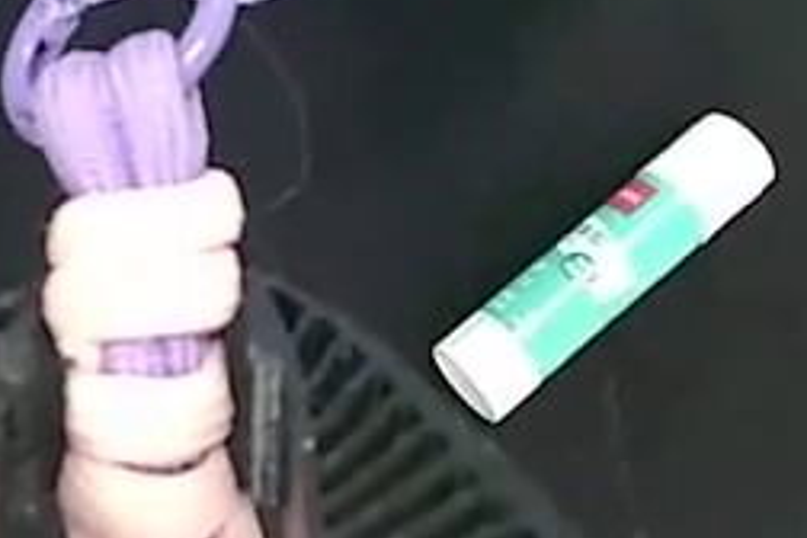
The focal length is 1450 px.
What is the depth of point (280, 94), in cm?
28.6
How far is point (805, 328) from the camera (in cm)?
33.6
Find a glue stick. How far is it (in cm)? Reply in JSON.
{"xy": [603, 260], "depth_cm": 30.7}
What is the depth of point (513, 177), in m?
0.31
